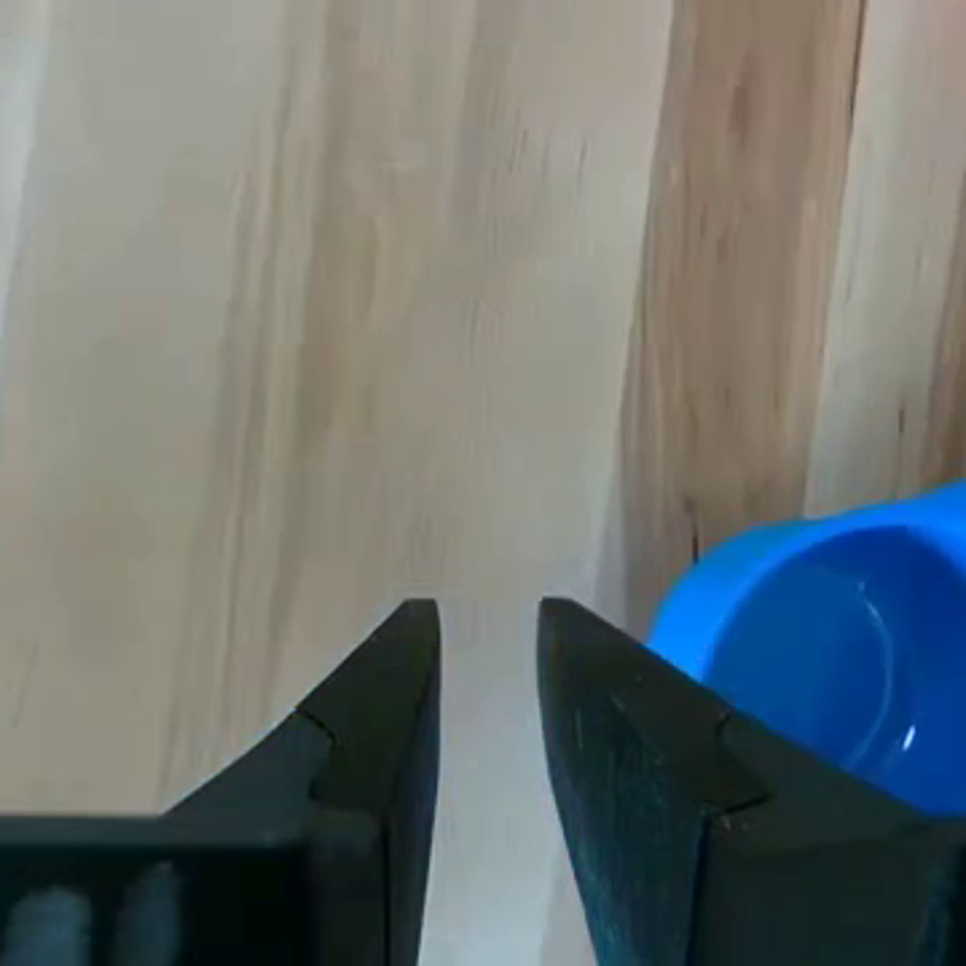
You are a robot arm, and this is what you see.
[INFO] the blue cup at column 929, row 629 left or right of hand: right
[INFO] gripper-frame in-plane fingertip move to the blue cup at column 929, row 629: right 98 mm and down 35 mm
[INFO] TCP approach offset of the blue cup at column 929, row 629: 66 mm
